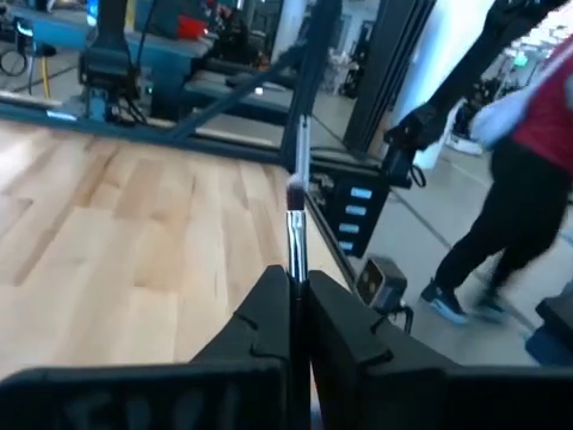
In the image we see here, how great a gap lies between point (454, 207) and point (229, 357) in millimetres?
4004

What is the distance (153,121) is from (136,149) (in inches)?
6.55

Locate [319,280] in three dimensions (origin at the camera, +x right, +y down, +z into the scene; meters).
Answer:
(0.008, 0.016, 0.097)

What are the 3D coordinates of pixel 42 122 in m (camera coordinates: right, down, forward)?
(-0.429, -0.163, 0.653)

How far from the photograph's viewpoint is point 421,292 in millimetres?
2168

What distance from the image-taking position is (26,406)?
0.114 feet

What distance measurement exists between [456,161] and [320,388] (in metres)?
5.758

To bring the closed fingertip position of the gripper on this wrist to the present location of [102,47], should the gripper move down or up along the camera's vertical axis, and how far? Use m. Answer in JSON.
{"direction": "up", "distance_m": 0.293}

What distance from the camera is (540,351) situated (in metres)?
1.053

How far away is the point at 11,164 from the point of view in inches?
19.59

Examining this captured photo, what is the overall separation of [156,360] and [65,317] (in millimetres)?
84

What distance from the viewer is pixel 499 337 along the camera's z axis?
1.985 m

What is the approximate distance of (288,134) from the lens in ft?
2.466

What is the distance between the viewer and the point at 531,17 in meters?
0.623

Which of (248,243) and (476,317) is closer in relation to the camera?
(248,243)

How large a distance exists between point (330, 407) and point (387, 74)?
441.4cm

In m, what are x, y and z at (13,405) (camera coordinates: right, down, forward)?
(-0.026, 0.018, 0.035)

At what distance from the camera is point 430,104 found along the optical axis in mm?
779

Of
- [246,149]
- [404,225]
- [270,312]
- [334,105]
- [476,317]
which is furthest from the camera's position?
[334,105]

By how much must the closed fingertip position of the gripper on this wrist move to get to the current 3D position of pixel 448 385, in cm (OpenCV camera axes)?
(1.2, -0.3, -7.1)

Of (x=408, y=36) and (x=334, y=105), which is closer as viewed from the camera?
(x=408, y=36)

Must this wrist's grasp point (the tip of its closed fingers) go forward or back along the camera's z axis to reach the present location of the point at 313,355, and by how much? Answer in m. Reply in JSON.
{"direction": "back", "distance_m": 0.021}

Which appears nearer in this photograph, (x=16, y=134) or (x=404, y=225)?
(x=16, y=134)

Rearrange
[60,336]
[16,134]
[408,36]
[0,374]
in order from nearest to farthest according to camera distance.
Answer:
1. [0,374]
2. [60,336]
3. [16,134]
4. [408,36]

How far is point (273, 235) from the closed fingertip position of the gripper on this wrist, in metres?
0.399

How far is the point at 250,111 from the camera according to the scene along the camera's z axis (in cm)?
103.4

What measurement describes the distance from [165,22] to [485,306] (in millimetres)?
2144
